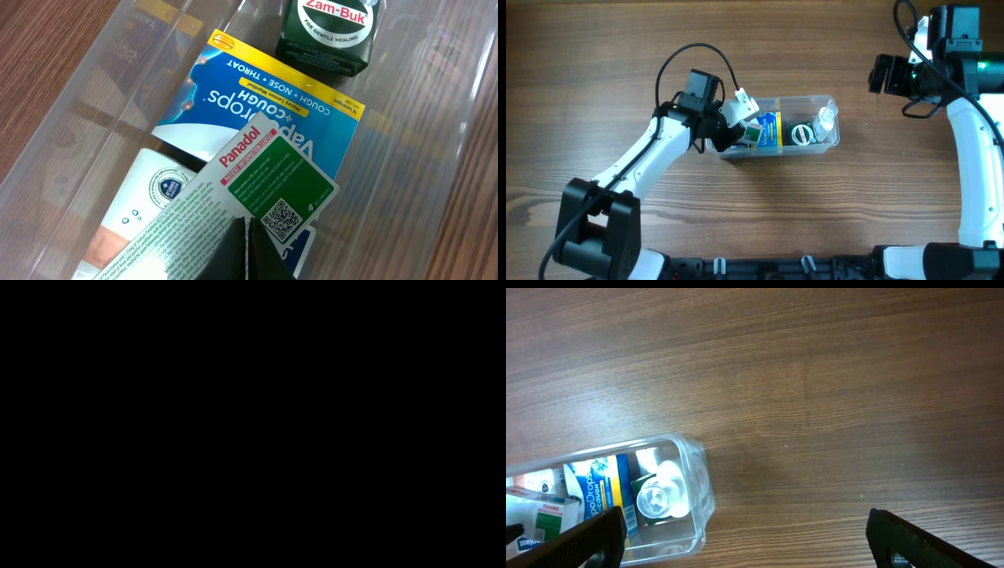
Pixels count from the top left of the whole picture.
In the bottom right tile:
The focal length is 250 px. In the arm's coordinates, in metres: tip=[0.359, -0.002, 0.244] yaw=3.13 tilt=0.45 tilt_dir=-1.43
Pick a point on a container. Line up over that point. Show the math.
Container: at (696, 491)
Spot straight below the gripper: (768, 455)
Offset right in the image ≈ -0.072 m
Offset up in the image ≈ -0.029 m
Image right, in the arm's axes = (cos(yaw), sin(yaw)) = (cos(3.13), sin(3.13)) = (-1.000, 0.012)
Image up, in the arm's axes = (-sin(yaw), cos(yaw)) = (-0.012, -1.000)
Move = offset right × image right + offset up × image up = -0.072 × (-1.000, 0.012) + (-0.029) × (-0.012, -1.000) = (0.072, 0.028) m
Target = tip + move = (0.359, -0.002) + (0.072, 0.028) = (0.431, 0.026) m
Distance to move = √(0.072² + 0.028²) = 0.077 m
Lined up already (within 0.02 m)? 0.077 ≥ 0.02, so no
